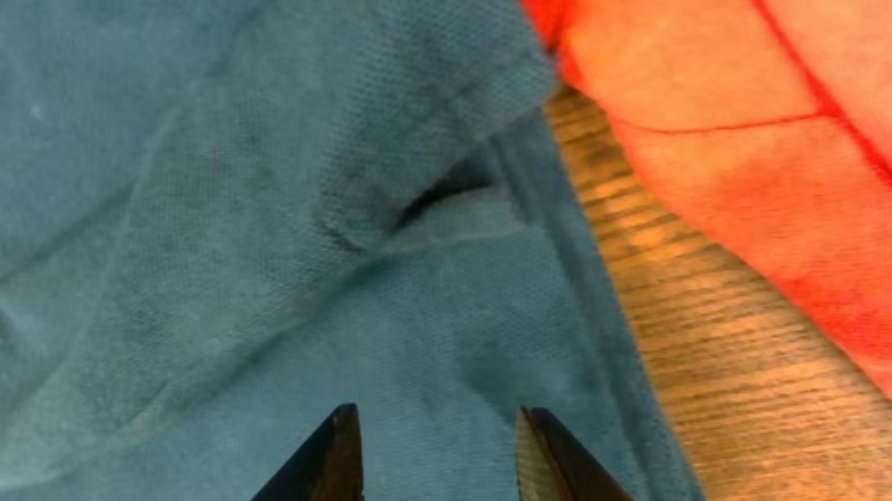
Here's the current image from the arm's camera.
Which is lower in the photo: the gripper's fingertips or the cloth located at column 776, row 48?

the gripper's fingertips

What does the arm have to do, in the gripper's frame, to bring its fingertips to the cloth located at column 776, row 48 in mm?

47 right, 62 up and 11 forward

